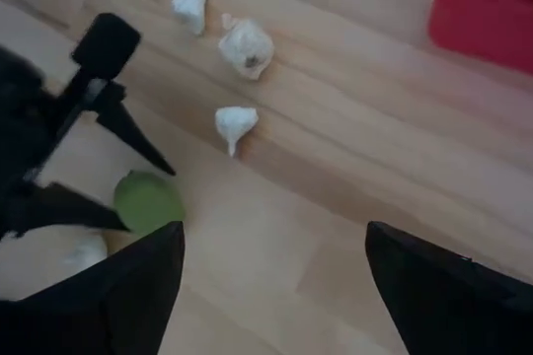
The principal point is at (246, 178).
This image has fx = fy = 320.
What are the components, in millimetres, of the vector that starts at the fingertips and ends at the garlic bulb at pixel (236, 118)? Use camera axes x right, y down, z forward.
(-20, -64, 133)
